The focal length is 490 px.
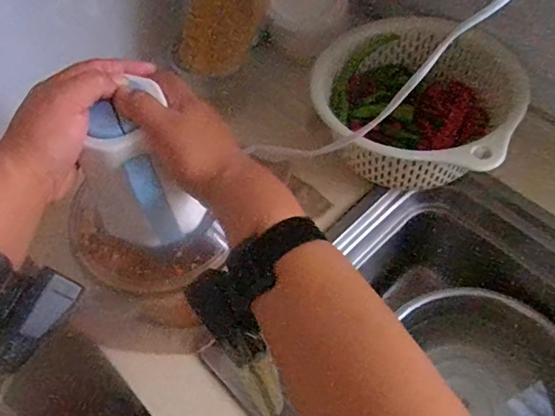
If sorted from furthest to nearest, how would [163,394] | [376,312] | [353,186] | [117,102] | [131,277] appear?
[353,186]
[163,394]
[131,277]
[117,102]
[376,312]

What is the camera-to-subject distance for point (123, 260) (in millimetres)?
456

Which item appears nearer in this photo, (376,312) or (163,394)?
(376,312)

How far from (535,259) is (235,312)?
561mm

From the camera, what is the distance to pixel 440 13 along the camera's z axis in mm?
637

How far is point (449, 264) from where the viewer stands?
755mm

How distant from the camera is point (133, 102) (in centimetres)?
35.5

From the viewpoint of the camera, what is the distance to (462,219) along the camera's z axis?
0.737m

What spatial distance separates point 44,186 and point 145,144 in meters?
0.075

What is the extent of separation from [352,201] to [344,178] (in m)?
0.032

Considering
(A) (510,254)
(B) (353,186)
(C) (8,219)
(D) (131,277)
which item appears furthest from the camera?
(A) (510,254)

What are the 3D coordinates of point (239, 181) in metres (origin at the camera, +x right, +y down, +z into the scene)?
(-0.025, -0.018, 0.325)

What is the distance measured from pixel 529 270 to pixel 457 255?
10.0 cm

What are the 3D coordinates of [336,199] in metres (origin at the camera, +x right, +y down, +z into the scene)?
(0.077, -0.011, 0.638)

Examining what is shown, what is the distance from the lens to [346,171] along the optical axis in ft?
2.115

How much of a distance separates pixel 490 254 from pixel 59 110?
0.629 m

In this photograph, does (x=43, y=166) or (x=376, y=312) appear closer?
(x=376, y=312)

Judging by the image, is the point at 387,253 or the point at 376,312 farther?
the point at 387,253

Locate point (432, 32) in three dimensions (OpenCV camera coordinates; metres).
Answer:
(0.206, -0.232, 0.653)

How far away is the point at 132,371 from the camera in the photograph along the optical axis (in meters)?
0.537

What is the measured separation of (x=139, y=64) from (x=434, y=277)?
551 mm

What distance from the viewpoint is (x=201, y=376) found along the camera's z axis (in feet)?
1.741

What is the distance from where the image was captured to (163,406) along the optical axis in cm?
52.2
